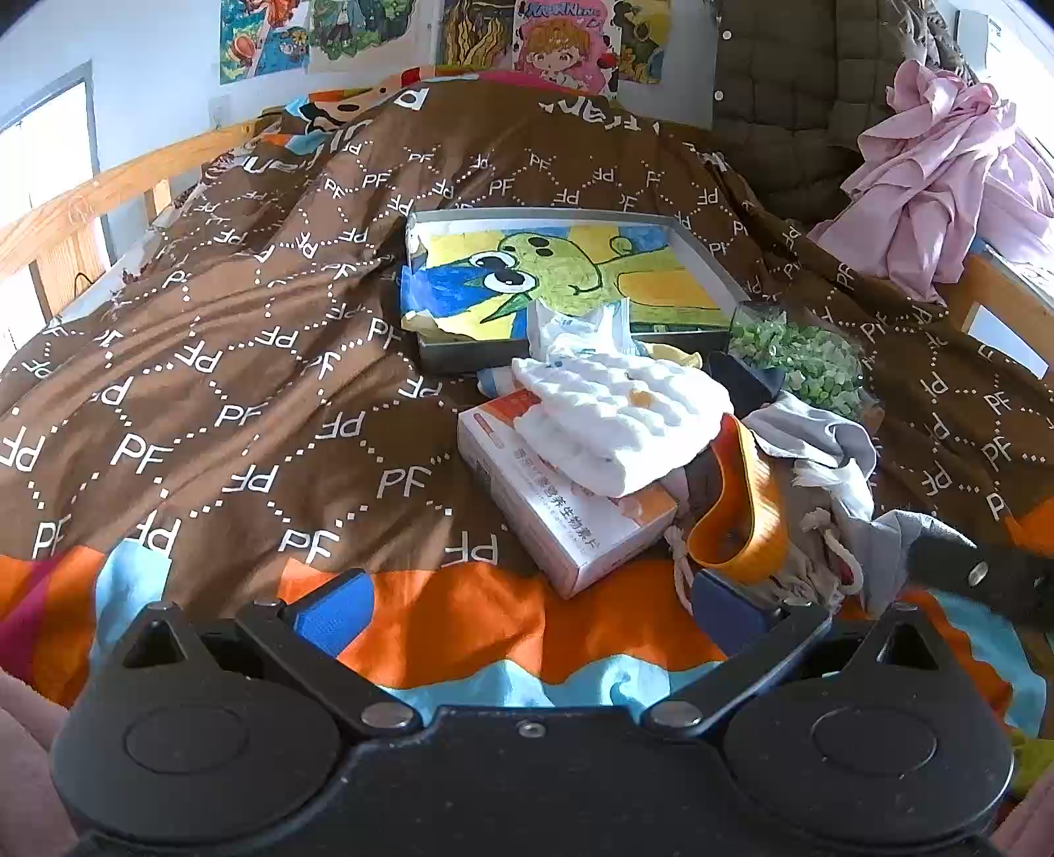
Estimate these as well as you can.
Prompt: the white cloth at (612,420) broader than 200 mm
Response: nope

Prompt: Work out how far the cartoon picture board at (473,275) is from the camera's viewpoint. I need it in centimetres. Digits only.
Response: 51.4

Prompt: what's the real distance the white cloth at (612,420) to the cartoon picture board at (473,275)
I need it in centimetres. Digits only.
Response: 32.6

